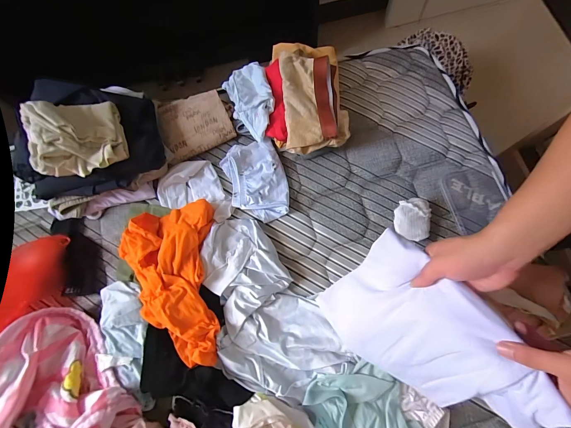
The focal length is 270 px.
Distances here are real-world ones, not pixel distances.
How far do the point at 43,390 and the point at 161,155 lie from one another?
49.9 cm

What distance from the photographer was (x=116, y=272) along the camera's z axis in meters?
0.594

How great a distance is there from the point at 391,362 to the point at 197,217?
0.449 m

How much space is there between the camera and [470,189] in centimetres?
59.5

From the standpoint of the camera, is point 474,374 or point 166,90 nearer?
point 474,374

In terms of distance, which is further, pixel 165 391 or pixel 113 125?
pixel 113 125

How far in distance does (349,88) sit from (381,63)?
0.395 feet

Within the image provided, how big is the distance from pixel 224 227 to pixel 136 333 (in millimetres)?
257

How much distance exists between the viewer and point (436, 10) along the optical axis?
60.75 inches

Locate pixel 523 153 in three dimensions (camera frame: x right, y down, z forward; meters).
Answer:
(0.932, -0.236, 1.050)

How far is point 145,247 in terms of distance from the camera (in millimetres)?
520

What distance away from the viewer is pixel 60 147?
1.625 feet

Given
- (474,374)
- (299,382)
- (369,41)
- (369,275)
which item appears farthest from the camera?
(369,41)

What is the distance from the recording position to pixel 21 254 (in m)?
0.540

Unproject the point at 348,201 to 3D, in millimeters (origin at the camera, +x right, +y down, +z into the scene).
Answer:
(139, -27, 596)

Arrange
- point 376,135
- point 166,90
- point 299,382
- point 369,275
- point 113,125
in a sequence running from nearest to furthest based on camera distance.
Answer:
1. point 369,275
2. point 299,382
3. point 113,125
4. point 376,135
5. point 166,90

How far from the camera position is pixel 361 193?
60.1cm

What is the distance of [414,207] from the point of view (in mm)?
547

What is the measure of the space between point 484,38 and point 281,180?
1387 mm

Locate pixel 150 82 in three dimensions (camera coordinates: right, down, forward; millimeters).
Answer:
(-606, -591, 1203)

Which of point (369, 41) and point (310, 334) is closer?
point (310, 334)

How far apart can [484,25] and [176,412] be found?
188.9 centimetres

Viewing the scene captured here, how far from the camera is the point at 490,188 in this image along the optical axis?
0.598 metres
